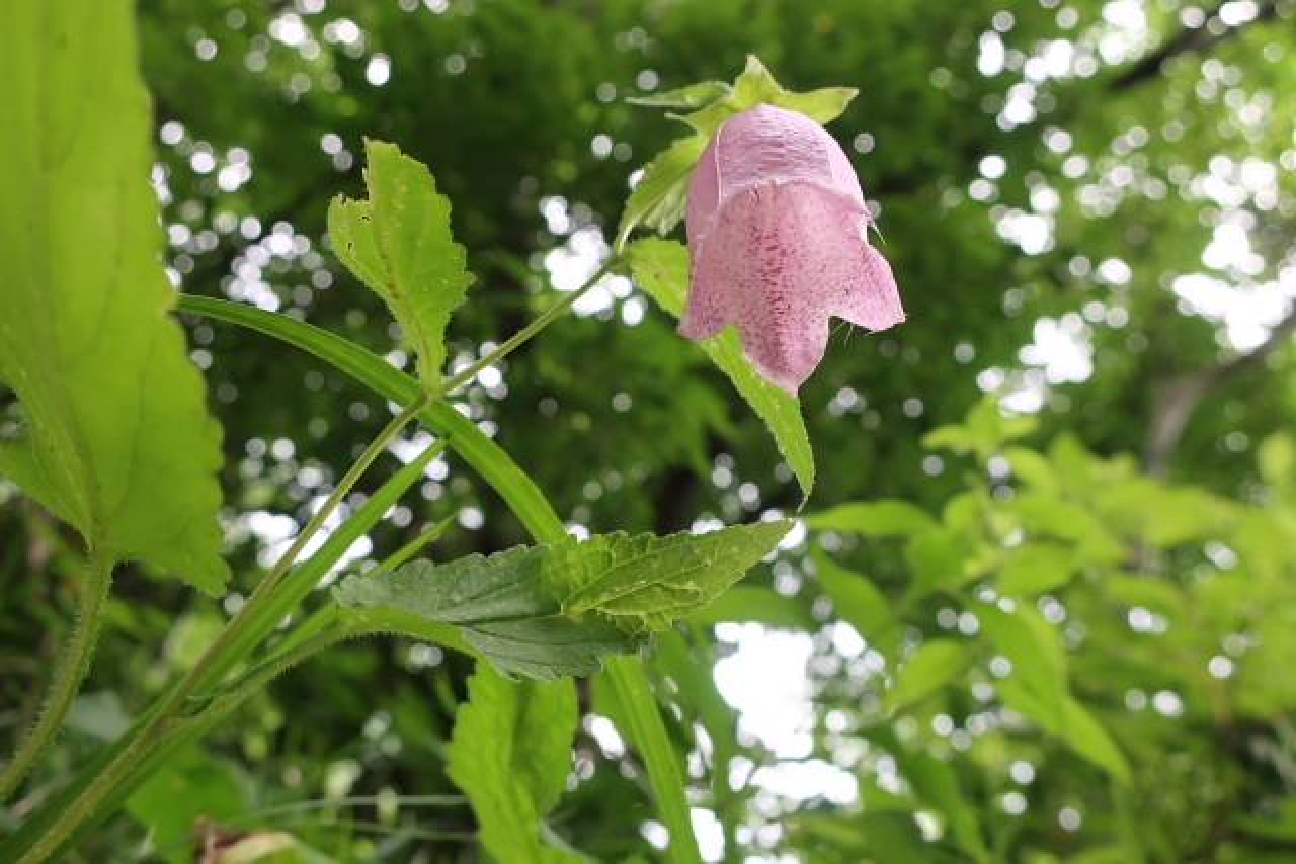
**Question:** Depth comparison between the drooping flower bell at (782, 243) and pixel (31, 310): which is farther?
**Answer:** the drooping flower bell at (782, 243)

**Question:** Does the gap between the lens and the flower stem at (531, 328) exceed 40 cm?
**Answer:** no

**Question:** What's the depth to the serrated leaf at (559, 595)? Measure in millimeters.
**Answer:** 183 mm

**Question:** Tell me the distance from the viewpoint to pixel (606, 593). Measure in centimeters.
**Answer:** 18.1 cm

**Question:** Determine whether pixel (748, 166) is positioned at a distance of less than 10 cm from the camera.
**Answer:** no

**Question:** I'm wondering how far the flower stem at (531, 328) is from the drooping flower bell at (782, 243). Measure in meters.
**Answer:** 0.044 m

